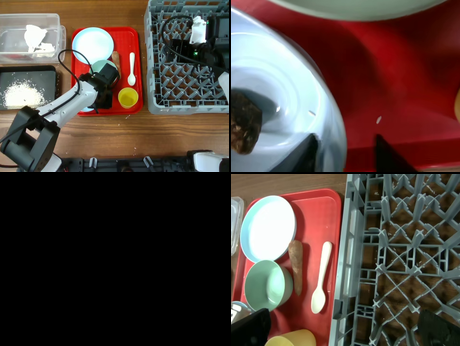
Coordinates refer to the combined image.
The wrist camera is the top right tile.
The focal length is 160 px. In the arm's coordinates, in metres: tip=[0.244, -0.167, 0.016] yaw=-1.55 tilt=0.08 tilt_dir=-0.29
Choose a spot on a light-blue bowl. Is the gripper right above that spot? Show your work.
Light-blue bowl: at (250, 71)
Spot straight below the gripper: (344, 141)
Offset right in the picture ≈ -0.062 m
Offset up in the picture ≈ 0.037 m
Picture right, in the arm's axes = (cos(yaw), sin(yaw)) = (cos(-1.55), sin(-1.55)) = (0.021, -1.000)
Picture up, in the arm's axes = (-sin(yaw), cos(yaw)) = (1.000, 0.021)
Move = offset right × picture right + offset up × picture up = -0.062 × (0.021, -1.000) + 0.037 × (1.000, 0.021) = (0.036, 0.063) m
Goal = tip + move = (0.244, -0.167) + (0.036, 0.063) = (0.280, -0.104) m
Length of the move = √(0.036² + 0.063²) = 0.073 m
Lined up (within 0.02 m)? 0.073 ≥ 0.02, so no
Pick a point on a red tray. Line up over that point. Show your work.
Red tray: at (398, 71)
Spot straight below the gripper: (344, 141)
Offset right in the picture ≈ 0.038 m
Offset up in the picture ≈ 0.037 m
Picture right, in the arm's axes = (cos(yaw), sin(yaw)) = (cos(-1.55), sin(-1.55)) = (0.021, -1.000)
Picture up, in the arm's axes = (-sin(yaw), cos(yaw)) = (1.000, 0.021)
Move = offset right × picture right + offset up × picture up = 0.038 × (0.021, -1.000) + 0.037 × (1.000, 0.021) = (0.038, -0.037) m
Goal = tip + move = (0.244, -0.167) + (0.038, -0.037) = (0.282, -0.204) m
Length of the move = √(0.038² + (-0.037)²) = 0.053 m
Lined up before the move (within 0.02 m)? 0.053 ≥ 0.02, so no
